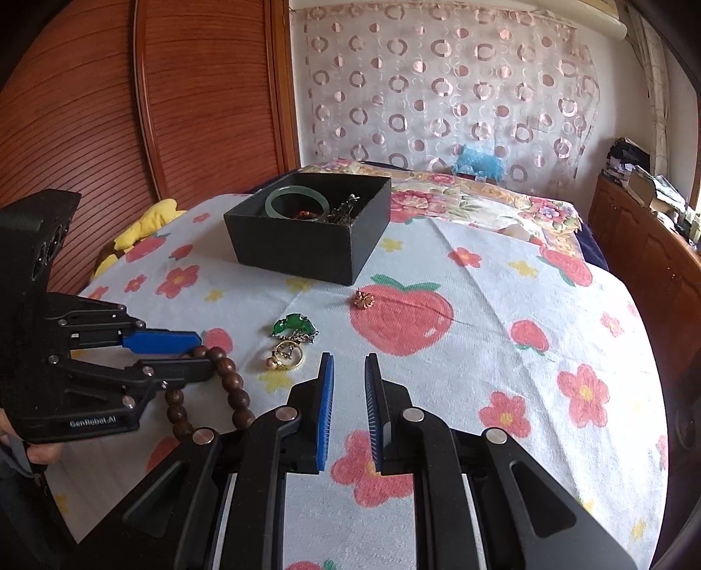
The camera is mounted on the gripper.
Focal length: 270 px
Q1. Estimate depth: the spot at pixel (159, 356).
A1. 16 centimeters.

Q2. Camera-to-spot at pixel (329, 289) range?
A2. 22 centimeters.

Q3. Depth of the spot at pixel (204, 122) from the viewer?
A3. 77 centimeters.

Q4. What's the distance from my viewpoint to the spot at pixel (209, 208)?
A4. 40 centimeters.

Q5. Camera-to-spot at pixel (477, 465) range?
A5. 6 centimeters.

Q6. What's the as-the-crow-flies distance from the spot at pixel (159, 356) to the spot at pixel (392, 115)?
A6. 211 centimeters.

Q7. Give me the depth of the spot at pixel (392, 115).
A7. 168 centimeters.

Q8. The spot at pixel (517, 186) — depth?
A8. 159 centimeters.

